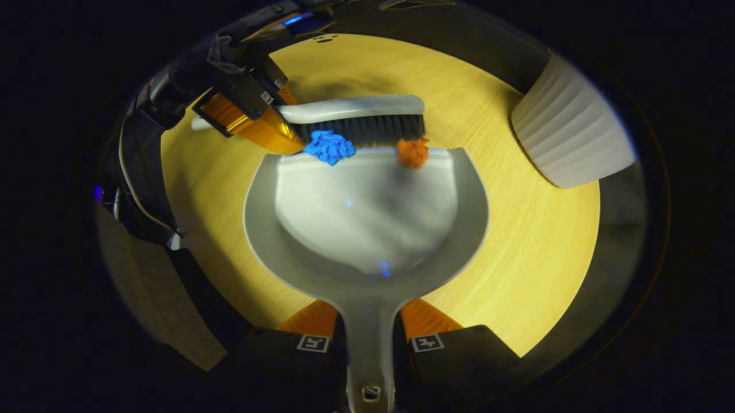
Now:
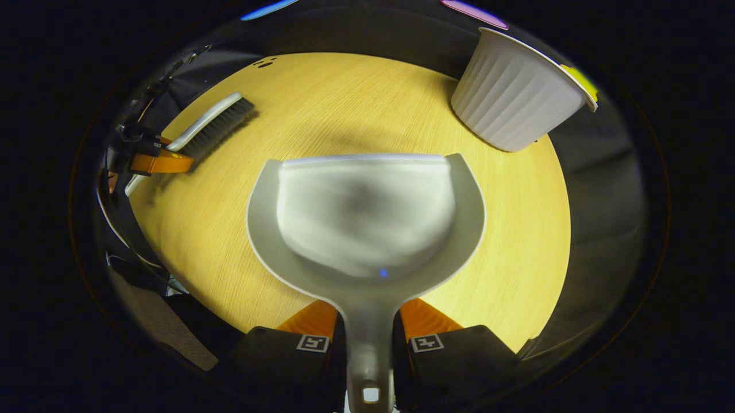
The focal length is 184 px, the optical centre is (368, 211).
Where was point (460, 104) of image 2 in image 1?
[520, 121]
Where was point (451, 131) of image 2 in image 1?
[504, 146]
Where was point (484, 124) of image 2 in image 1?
[542, 150]
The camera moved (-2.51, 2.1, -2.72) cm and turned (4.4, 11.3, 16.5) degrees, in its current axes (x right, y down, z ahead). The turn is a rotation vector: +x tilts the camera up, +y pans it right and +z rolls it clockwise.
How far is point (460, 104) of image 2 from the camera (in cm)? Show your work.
In image 1: (520, 121)
Lens distortion: too large to triangulate
Estimated depth ≈ 25.7 cm
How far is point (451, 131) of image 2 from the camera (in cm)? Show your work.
In image 1: (504, 146)
Lens distortion: too large to triangulate
Estimated depth ≈ 27.6 cm
